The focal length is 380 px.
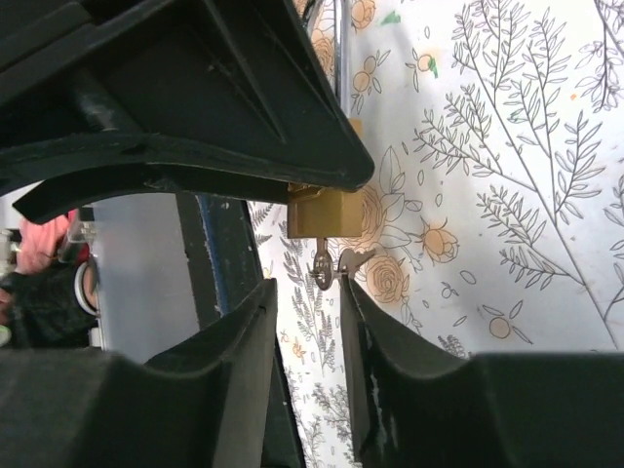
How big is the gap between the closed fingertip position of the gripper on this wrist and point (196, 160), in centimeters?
6.6

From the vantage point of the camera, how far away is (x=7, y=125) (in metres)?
0.09

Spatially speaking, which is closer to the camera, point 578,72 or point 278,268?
point 578,72

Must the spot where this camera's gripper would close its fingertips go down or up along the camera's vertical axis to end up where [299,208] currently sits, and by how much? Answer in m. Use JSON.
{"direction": "up", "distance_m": 0.033}

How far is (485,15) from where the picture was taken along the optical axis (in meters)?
0.17

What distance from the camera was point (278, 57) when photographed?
12.2 centimetres

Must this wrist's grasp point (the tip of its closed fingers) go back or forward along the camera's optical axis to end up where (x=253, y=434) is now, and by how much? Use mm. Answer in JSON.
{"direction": "back", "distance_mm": 64}

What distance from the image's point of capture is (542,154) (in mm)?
153

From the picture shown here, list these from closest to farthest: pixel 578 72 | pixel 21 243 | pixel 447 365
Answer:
pixel 447 365, pixel 578 72, pixel 21 243

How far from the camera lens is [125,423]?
0.04 metres

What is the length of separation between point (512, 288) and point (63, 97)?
0.564 feet

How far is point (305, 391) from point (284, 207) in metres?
0.13

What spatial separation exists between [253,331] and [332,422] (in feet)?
0.61

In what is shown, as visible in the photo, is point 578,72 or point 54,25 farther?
point 578,72

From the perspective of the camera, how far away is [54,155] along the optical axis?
3.34 inches

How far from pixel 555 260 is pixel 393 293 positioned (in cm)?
8.2

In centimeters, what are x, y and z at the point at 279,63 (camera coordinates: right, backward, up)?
(-1.1, -12.3, 5.6)

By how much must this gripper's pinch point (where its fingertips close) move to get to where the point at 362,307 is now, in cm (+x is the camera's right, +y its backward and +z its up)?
(1.6, 3.8, -0.1)

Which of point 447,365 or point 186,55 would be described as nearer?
point 447,365

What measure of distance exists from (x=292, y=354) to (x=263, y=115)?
20.2cm

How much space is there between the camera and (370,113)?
217 millimetres

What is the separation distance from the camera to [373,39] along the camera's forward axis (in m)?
0.21

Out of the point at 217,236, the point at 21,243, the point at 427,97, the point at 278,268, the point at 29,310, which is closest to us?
the point at 427,97

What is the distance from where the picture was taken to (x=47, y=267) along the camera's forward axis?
0.89m

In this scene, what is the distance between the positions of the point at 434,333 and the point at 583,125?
11.1 centimetres

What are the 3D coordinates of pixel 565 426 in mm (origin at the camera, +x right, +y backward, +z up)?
(21, -31, -15)

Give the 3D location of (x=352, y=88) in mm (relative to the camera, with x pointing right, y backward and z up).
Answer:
(24, -227, 89)
